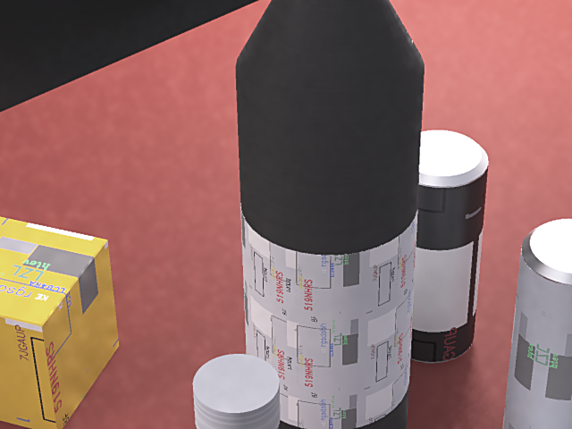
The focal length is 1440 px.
Prompt: Give the 3D distance separating the can at (448, 245) and the spot at (546, 157). [cm] Answer in JSON.
Response: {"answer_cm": 25.6}

Prompt: Of the can at (448, 245) and the spot at (546, 157), which sits deeper in the scene? Answer in JSON.
Response: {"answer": "spot at (546, 157)"}

Prompt: How far does the spot at (54, 362) lie from the point of view of this shot? [cm] Answer in JSON.
Response: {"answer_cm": 78.1}

Prompt: Estimate how far the spot at (36, 302) lies from the spot at (147, 357) in the physical scene. [cm] Answer in JSON.
Response: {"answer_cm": 10.6}

Prompt: am i right that the spot at (36, 302) is further from camera than the spot at (174, 39)
Answer in JSON.
Response: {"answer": false}

Prompt: ok so the spot at (325, 106) and the spot at (147, 357), which one is further away from the camera in this shot
Answer in JSON.
Response: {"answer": "spot at (147, 357)"}

Prompt: i need the depth for the spot at (12, 369)
[cm] Answer in JSON.
Response: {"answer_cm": 78.4}

